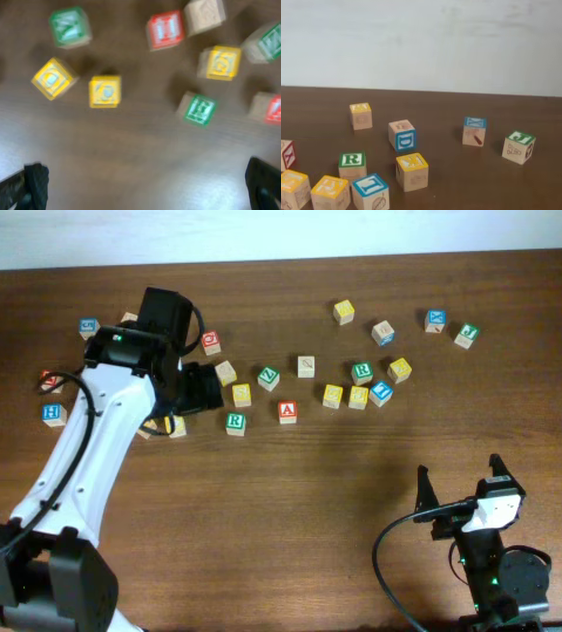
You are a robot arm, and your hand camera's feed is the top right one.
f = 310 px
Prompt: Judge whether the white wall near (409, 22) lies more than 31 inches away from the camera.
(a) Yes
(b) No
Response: (b) No

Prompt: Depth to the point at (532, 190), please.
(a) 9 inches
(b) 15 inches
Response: (b) 15 inches

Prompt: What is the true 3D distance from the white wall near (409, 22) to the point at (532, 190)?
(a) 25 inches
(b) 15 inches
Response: (b) 15 inches

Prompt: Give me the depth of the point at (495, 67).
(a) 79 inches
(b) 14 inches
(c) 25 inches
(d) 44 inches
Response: (c) 25 inches

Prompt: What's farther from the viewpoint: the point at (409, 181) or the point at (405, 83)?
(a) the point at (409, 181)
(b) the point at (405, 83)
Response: (b) the point at (405, 83)

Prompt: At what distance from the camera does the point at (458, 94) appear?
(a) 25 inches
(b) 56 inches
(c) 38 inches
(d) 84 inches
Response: (a) 25 inches

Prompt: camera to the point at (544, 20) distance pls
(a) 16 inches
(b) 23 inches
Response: (b) 23 inches

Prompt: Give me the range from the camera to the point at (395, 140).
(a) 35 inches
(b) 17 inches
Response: (b) 17 inches

